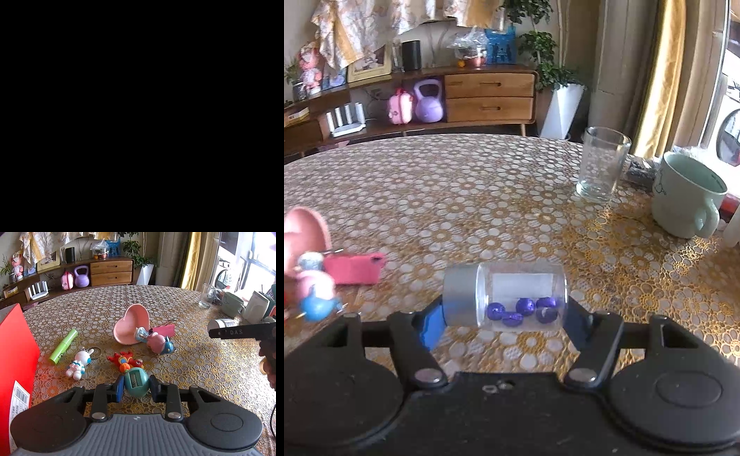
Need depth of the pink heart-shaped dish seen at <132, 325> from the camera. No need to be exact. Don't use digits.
Twenty-three centimetres

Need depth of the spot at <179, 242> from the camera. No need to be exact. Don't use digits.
One hundred sixteen centimetres

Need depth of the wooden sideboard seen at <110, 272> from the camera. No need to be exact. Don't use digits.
One hundred thirty-two centimetres

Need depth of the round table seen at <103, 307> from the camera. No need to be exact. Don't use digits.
Thirty-three centimetres

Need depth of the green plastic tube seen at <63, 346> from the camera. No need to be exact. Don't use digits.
Twenty centimetres

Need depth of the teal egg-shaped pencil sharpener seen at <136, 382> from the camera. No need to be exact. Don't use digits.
Thirteen centimetres

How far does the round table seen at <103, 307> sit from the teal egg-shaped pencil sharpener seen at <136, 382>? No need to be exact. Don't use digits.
Twenty-six centimetres

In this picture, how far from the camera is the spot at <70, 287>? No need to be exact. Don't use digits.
One hundred twenty-six centimetres

